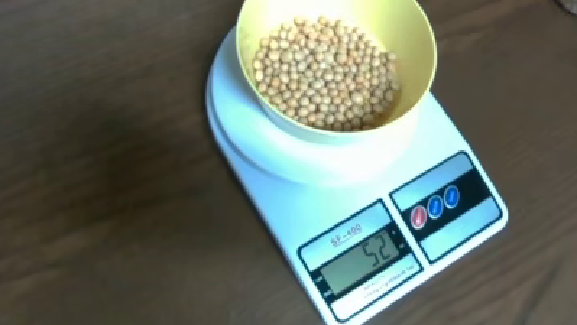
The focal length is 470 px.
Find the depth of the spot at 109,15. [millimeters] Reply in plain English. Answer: From the lens, the spot at 109,15 is about 375 mm away.
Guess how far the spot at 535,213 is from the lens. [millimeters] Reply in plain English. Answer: The camera sees the spot at 535,213 at a depth of 337 mm.
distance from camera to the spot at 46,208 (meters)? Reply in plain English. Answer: Along the camera's viewing axis, the spot at 46,208 is 0.318 m out.
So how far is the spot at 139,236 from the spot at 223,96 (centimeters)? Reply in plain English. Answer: The Euclidean distance from the spot at 139,236 to the spot at 223,96 measures 10.7 cm.
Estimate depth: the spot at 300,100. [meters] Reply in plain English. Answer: In camera coordinates, the spot at 300,100 has a depth of 0.301 m.
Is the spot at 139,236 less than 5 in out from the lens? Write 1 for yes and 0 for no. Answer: 0
